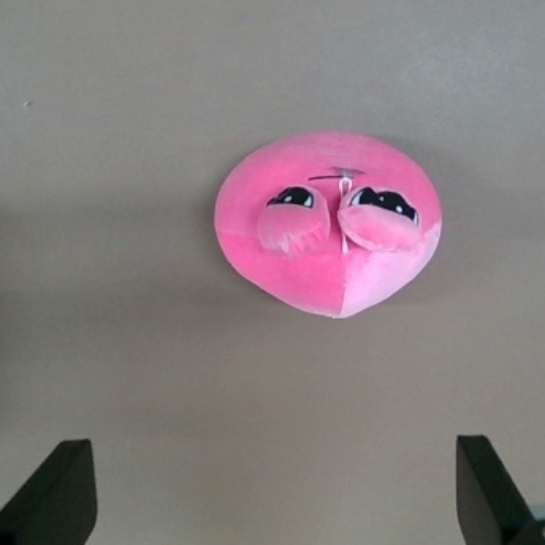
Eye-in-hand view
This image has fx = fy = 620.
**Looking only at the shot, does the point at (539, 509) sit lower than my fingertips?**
Yes.

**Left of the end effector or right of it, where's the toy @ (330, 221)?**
Right, no doubt.

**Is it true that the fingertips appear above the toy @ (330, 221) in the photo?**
No.

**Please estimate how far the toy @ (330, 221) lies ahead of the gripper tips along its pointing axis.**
Around 10.9in to go.

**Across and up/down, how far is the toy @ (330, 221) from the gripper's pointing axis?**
Move the gripper 0.9in to the right and 1.2in up.

